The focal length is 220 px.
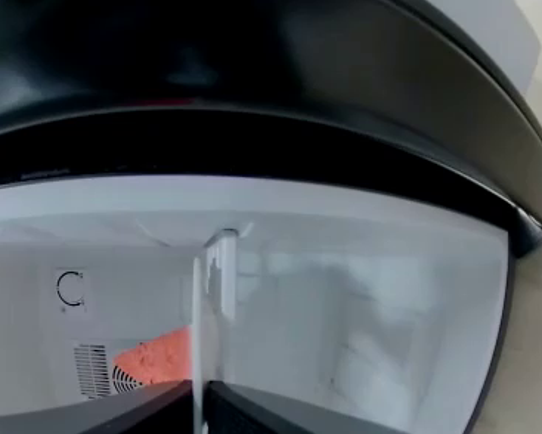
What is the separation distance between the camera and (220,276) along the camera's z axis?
10.7 cm

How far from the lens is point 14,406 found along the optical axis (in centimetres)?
7.7

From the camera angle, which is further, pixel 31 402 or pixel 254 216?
pixel 31 402

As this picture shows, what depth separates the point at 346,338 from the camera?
0.245 m

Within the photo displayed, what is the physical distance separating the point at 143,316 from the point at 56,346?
0.139 m

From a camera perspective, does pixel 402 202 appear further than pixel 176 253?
No

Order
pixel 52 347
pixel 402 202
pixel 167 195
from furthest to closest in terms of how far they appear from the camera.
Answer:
pixel 52 347 → pixel 402 202 → pixel 167 195

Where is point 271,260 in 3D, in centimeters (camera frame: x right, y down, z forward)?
(0.1, 5.4, 28.1)

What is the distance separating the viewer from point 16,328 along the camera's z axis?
12.3 cm

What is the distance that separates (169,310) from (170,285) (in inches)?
1.26

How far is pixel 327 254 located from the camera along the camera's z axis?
297 mm

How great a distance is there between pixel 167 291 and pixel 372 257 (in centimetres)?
23.1

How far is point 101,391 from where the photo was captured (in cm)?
17.9

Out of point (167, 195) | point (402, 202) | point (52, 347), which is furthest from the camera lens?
point (52, 347)

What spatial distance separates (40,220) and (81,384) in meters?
0.305

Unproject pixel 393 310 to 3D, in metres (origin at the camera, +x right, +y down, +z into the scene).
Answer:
(0.119, 0.080, 0.197)

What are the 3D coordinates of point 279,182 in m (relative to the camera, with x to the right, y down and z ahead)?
(0.003, -0.011, 0.072)

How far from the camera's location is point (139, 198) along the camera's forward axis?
58 mm

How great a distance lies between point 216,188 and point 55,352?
0.329 m

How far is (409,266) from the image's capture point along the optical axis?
0.189m

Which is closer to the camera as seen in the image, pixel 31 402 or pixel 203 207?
pixel 203 207

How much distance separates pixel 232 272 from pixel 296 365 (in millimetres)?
245

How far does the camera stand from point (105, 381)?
7.31 inches
